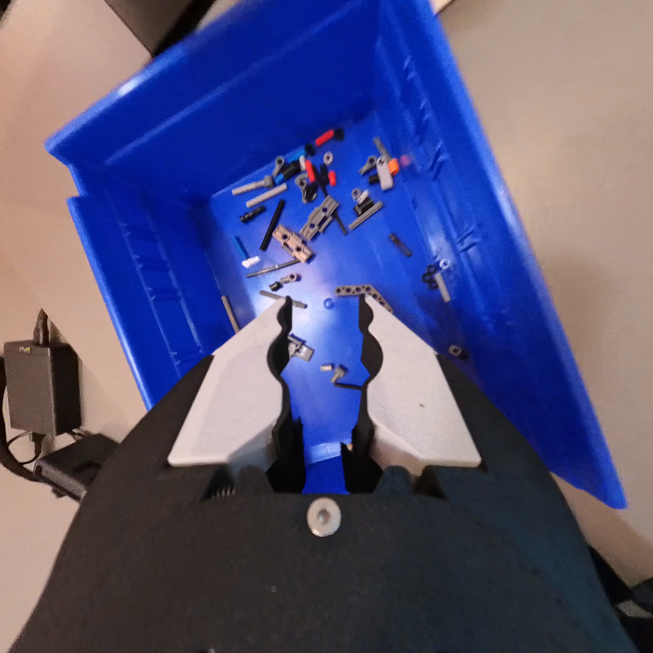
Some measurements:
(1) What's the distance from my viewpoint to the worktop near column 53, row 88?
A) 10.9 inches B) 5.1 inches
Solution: A) 10.9 inches
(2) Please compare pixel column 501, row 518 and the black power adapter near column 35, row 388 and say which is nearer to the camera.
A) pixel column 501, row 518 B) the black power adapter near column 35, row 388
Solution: A) pixel column 501, row 518
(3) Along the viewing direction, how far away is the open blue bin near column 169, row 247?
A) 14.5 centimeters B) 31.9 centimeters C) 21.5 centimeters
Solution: C) 21.5 centimeters
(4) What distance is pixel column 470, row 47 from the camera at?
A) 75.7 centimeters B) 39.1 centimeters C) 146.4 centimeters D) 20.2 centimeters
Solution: D) 20.2 centimeters
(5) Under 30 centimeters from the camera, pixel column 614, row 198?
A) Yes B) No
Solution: A) Yes
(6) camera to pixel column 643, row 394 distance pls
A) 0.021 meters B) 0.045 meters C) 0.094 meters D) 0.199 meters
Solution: D) 0.199 meters
